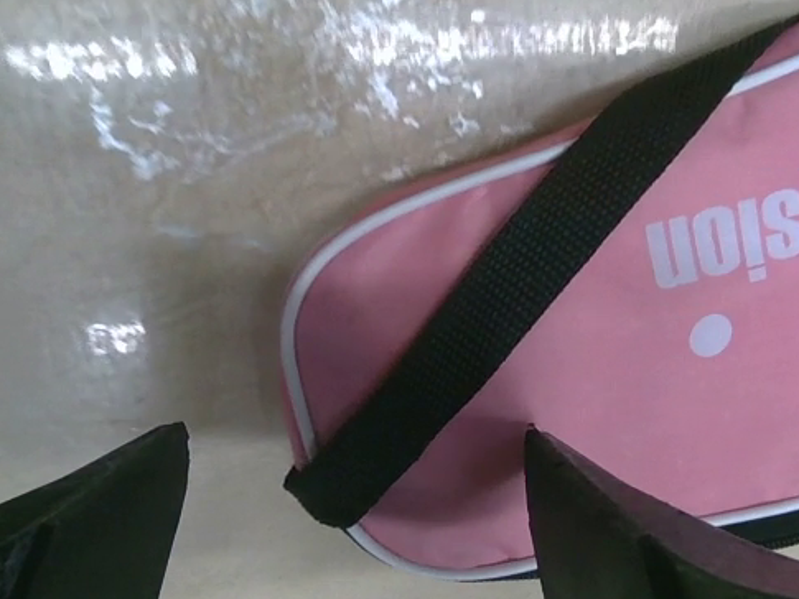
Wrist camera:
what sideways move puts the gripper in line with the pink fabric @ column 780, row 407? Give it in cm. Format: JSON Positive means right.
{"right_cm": 10.9}
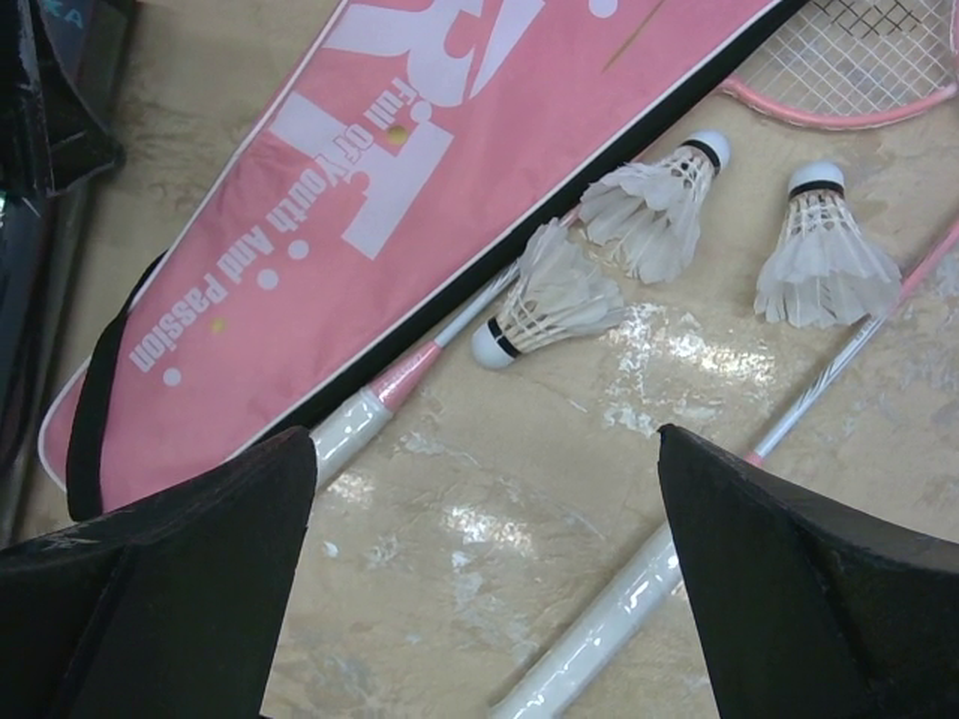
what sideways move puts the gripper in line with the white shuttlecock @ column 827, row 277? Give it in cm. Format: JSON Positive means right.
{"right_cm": 16.0}
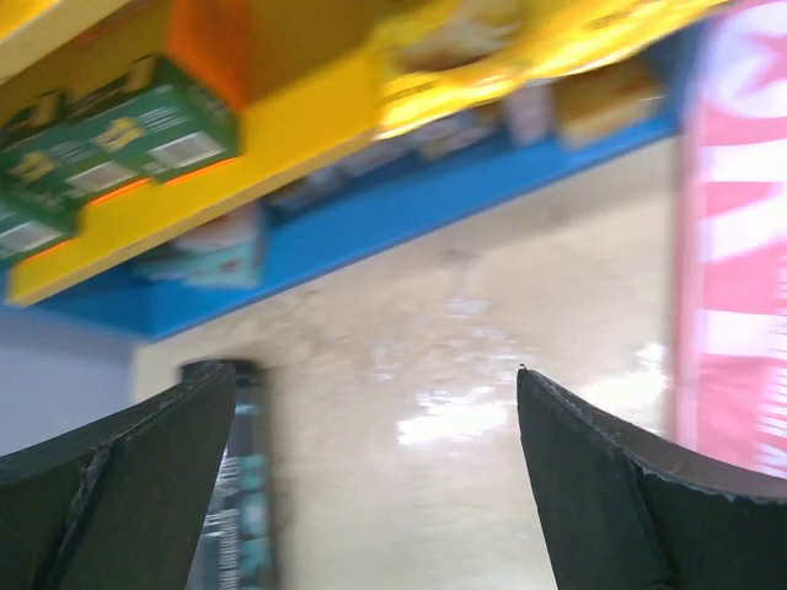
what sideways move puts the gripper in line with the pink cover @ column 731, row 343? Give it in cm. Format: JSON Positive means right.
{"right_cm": 21.1}
